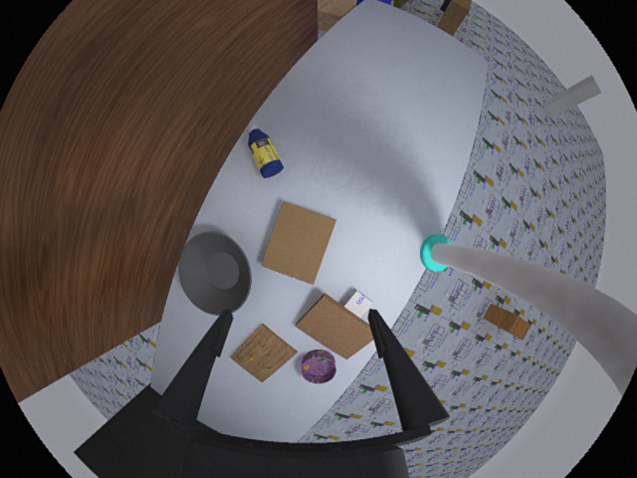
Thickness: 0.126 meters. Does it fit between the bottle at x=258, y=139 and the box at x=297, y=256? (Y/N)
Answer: N
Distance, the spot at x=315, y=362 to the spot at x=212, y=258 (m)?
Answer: roughly 0.367 meters
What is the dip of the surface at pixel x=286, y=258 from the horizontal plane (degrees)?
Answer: roughly 0 deg
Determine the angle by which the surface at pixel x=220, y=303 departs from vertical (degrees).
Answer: roughly 40 deg
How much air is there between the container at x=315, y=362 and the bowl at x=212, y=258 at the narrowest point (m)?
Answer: roughly 0.198 meters
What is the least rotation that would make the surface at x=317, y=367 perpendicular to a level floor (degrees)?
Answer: roughly 90 deg
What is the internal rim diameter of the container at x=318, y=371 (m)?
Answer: roughly 0.084 meters
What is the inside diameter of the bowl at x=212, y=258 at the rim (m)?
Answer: roughly 0.182 meters
